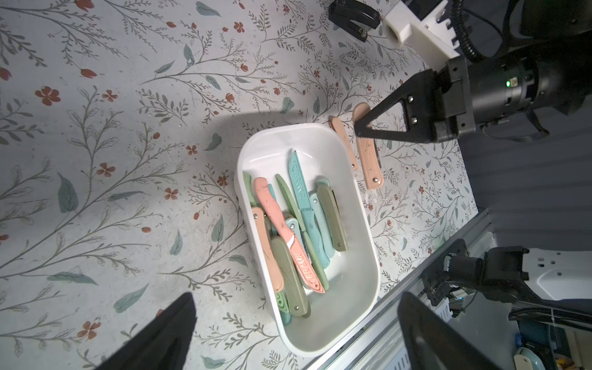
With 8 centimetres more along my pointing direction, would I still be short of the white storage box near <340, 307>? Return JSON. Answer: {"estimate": true}
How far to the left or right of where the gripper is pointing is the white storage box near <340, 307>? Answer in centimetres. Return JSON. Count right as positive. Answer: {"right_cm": 6.3}
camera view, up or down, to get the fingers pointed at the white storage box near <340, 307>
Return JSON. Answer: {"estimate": "down"}
